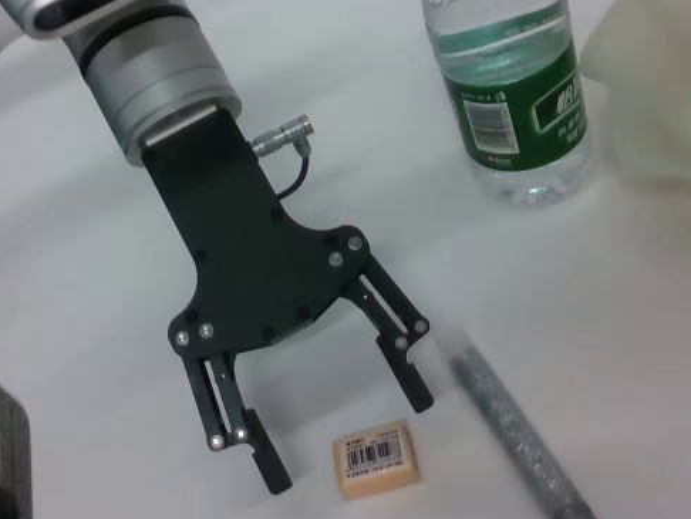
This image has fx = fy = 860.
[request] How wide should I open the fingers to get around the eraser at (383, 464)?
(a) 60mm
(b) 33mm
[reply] (b) 33mm
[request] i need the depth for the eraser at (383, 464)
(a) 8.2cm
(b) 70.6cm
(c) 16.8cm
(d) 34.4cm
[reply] (d) 34.4cm
